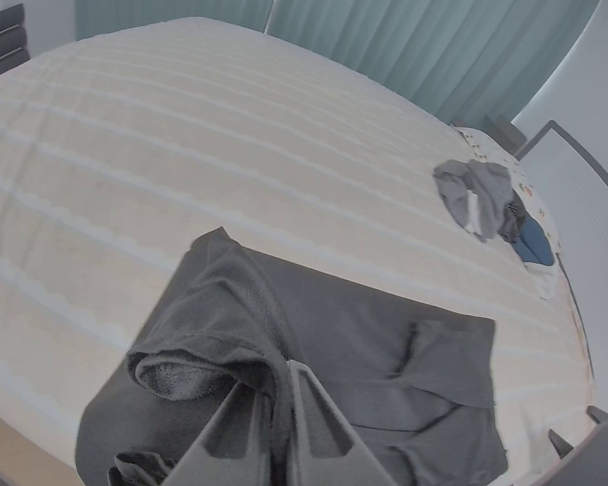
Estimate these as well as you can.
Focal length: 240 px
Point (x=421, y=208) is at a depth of 43 centimeters.
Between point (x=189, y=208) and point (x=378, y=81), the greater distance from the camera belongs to point (x=378, y=81).
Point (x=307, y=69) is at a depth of 70 centimeters.
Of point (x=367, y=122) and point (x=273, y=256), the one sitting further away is point (x=367, y=122).
